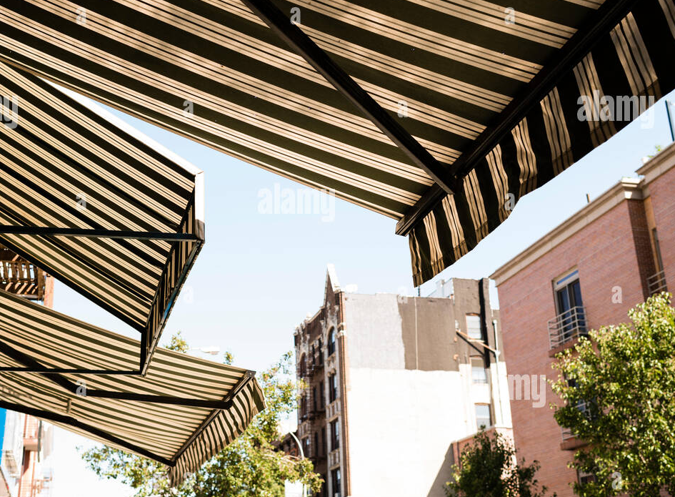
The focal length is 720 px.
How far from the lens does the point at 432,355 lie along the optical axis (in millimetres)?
43333

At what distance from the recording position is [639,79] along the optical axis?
2.35 m

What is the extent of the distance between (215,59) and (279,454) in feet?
84.9

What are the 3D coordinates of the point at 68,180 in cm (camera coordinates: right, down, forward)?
(-182, -46, 474)

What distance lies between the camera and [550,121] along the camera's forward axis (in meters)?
2.71

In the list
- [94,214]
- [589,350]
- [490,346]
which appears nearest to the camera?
[94,214]

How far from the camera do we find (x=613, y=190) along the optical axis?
76.7 feet

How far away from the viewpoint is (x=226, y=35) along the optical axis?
3.10m

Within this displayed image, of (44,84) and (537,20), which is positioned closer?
(537,20)

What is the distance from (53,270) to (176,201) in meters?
2.27

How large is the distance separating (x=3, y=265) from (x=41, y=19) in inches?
464

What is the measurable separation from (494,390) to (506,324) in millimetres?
14381

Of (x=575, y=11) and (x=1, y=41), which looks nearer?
(x=575, y=11)

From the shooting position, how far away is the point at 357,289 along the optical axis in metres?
44.7

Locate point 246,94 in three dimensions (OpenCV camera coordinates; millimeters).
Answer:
(-434, -731, 3361)

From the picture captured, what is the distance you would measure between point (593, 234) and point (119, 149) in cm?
2258

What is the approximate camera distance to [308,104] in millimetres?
3338

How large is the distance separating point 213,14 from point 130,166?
1.62m

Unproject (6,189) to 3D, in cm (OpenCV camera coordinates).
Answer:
(-249, -44, 525)

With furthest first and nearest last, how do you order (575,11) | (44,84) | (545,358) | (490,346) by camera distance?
1. (490,346)
2. (545,358)
3. (44,84)
4. (575,11)

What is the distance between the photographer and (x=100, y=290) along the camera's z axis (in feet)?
20.0

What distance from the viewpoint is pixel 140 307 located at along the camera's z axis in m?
5.92
